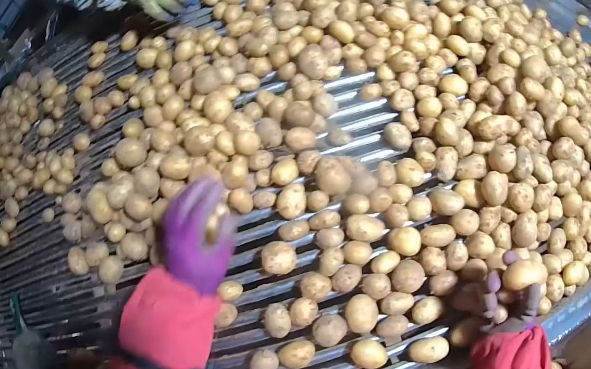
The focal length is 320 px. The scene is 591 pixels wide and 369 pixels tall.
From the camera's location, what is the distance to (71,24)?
0.60 metres

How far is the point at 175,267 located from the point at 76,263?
294 millimetres

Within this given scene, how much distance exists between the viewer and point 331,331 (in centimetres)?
41.0

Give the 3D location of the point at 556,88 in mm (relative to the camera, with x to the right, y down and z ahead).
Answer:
(476, -186, 429)

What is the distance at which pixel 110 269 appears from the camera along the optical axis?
474 millimetres

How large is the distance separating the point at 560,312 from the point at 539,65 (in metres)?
0.43

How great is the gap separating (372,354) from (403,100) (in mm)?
399

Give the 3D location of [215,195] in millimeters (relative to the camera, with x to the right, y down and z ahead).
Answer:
(-93, 13, 369)

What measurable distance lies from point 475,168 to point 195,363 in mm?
495

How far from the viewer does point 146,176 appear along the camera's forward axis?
46.7cm

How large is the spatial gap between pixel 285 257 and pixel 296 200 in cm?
8.6

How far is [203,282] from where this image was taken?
351 mm

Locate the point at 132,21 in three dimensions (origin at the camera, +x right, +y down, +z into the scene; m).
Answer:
(-0.389, -0.375, 0.610)

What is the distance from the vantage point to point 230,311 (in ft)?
1.48

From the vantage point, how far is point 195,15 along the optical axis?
619 mm

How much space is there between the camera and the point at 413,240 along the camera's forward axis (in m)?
0.44

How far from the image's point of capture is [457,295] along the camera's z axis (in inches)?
16.25
